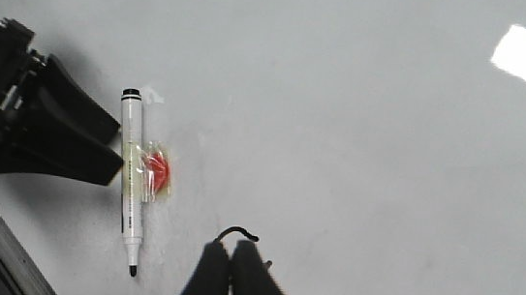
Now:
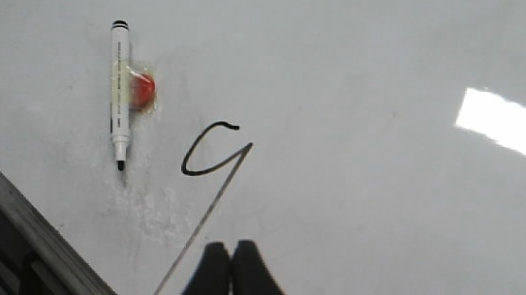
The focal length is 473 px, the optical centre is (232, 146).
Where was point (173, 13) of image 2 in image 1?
[191, 78]
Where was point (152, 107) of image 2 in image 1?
[166, 193]
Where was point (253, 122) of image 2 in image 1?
[272, 233]
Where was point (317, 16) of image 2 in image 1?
[352, 117]
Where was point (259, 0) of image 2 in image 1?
[287, 81]
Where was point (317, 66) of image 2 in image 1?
[348, 181]
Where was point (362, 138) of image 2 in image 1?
[391, 284]
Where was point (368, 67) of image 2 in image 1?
[406, 195]
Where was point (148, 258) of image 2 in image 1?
out of view
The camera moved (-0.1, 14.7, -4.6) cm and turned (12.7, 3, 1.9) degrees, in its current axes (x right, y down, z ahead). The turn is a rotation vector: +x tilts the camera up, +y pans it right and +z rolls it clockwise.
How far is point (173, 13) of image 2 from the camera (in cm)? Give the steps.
In image 1: (191, 78)
Lens distortion: small
Without the rotation = (191, 78) rotated by (-12.7, -3, -1.9) degrees = (166, 185)
Parallax in y = 185 - 13 = 172 px
Pixels from centre = 185 - 146 = 39 px
Depth = (focal length * move down - pixels from centre * move ahead) / parallax = (473 * 14.7 - 39 * (-4.6)) / 172 = (6953.1 - (-179.4)) / 172 = 7132.5 / 172 = 41.5 cm
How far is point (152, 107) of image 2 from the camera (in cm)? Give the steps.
In image 1: (166, 193)
Lens distortion: small
Without the rotation = (166, 193) rotated by (-12.7, -3, -1.9) degrees = (140, 307)
Parallax in y = 307 - 107 = 200 px
Pixels from centre = 307 - 146 = 161 px
Depth = (focal length * move down - pixels from centre * move ahead) / parallax = (473 * 14.7 - 161 * (-4.6)) / 200 = (6953.1 - (-740.6)) / 200 = 7693.7 / 200 = 38.5 cm
